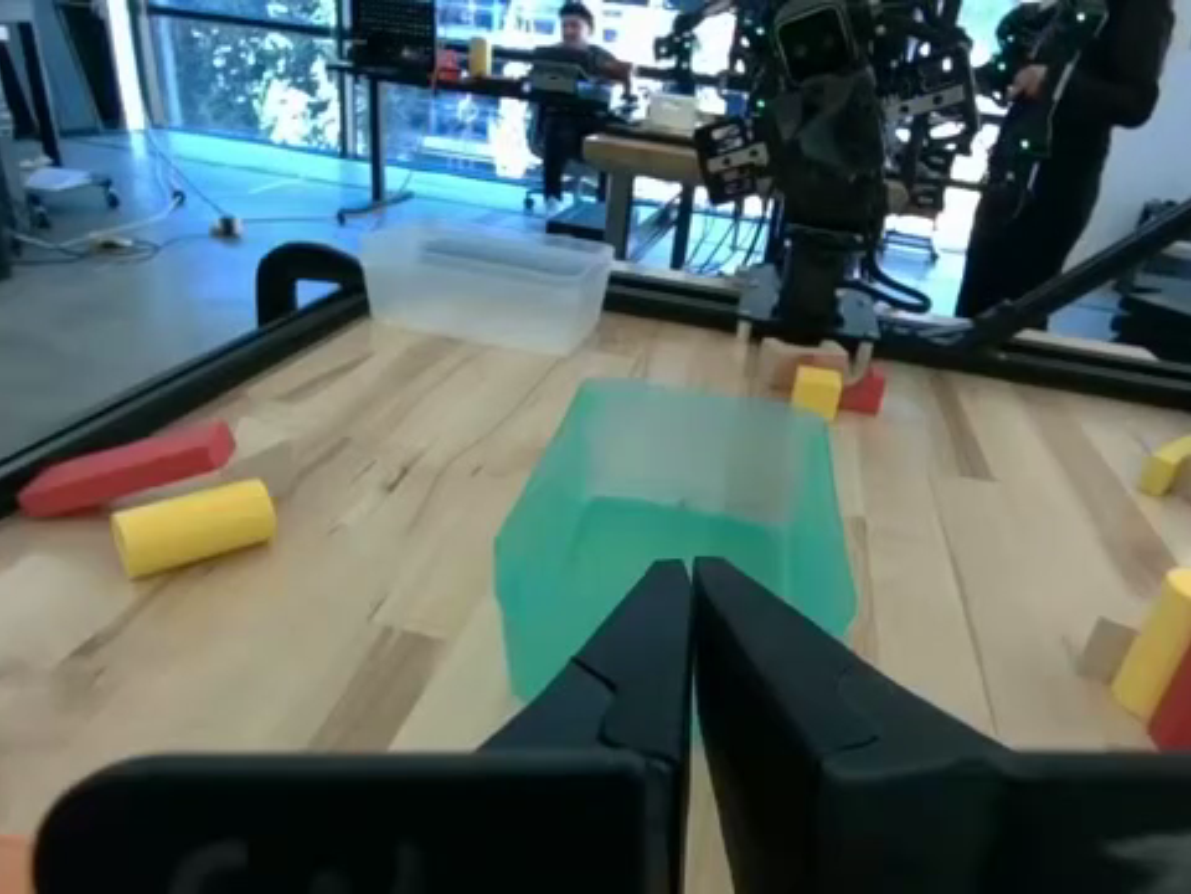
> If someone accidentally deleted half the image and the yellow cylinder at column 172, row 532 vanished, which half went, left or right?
left
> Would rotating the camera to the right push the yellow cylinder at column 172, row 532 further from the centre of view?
yes
